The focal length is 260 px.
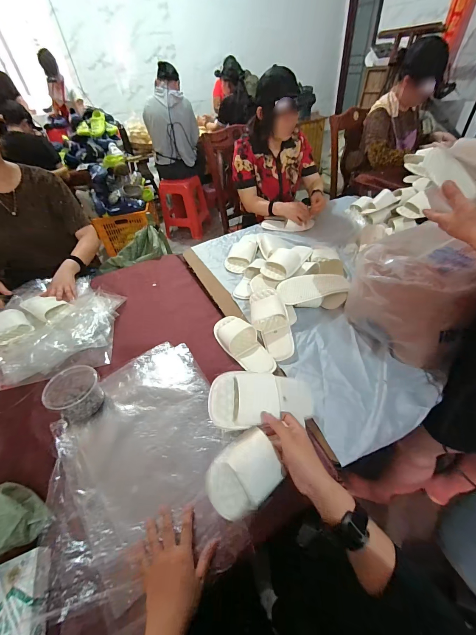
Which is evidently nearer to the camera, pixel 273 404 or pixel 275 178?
pixel 273 404

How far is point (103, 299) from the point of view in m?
0.86

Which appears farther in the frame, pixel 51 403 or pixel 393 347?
pixel 393 347

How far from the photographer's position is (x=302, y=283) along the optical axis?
2.591ft

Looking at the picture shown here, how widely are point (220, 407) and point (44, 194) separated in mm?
1092

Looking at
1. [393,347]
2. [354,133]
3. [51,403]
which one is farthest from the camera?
[354,133]

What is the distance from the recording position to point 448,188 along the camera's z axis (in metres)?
0.46

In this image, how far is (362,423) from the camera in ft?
1.83

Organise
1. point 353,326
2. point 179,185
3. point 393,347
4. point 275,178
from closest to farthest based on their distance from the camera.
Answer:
point 393,347 → point 353,326 → point 275,178 → point 179,185

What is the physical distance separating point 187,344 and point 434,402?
0.61 metres

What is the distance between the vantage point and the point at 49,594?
1.287 ft

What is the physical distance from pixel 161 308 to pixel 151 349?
18.6cm

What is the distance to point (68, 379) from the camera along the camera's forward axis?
604 millimetres

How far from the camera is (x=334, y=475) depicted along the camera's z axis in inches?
19.79

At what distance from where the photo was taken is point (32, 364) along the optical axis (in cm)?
67.3

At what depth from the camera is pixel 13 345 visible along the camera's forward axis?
69.3 centimetres

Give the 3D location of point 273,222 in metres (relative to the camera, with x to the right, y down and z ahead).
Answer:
(0.150, -0.409, 1.135)

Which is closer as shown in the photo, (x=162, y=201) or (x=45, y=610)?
(x=45, y=610)

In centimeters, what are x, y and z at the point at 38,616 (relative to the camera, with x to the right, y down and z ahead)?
(-28.3, 42.4, 37.4)

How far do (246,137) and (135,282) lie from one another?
77.5cm

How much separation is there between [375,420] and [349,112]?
5.270 ft

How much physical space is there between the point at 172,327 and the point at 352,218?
83.6 cm

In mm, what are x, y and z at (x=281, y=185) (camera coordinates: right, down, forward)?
(206, -617, 1236)
